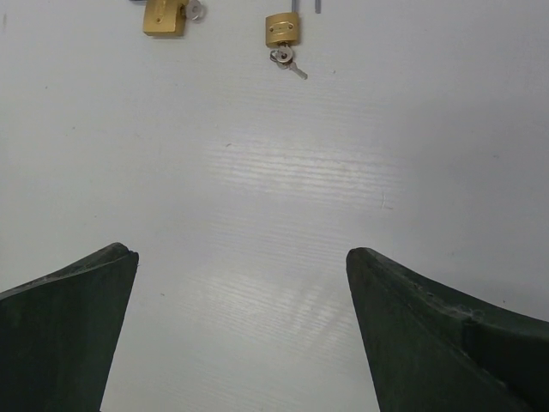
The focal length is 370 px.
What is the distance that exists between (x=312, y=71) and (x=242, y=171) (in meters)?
0.109

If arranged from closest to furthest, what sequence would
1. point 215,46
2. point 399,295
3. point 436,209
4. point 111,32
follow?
1. point 399,295
2. point 436,209
3. point 215,46
4. point 111,32

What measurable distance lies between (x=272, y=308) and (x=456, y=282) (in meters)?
0.152

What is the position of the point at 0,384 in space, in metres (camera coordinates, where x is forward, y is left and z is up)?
(0.064, 0.051, -0.033)

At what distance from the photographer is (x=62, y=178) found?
1.349 feet

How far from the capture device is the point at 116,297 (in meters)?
0.125

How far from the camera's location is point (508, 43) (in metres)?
0.291

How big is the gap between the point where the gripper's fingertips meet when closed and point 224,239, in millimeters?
207

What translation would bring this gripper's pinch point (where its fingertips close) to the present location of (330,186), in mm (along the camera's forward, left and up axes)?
(177, -62, 34)

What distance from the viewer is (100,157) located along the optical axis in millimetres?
397

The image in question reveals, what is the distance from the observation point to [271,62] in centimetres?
34.4

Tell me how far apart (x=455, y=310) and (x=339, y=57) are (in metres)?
0.287

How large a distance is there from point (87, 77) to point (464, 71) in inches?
14.97

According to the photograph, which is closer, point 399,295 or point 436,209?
point 399,295

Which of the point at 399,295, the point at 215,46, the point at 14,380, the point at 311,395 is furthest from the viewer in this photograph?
the point at 215,46

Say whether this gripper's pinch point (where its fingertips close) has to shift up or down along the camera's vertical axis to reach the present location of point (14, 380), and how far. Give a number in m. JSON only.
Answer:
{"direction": "down", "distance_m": 0.017}

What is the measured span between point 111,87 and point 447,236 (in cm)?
36.5

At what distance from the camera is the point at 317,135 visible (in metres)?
0.330

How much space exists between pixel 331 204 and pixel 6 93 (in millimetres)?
433

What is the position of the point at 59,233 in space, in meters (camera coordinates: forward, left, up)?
(0.410, 0.250, -0.031)

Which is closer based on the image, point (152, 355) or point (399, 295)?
point (399, 295)

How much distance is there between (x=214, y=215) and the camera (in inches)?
14.01

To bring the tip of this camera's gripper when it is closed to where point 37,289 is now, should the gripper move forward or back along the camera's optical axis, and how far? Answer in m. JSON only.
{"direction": "back", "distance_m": 0.062}

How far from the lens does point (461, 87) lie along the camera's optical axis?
0.981ft

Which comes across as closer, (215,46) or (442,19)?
(442,19)

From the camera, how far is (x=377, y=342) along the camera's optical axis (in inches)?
4.69

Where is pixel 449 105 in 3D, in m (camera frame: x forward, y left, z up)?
(0.301, -0.138, 0.080)
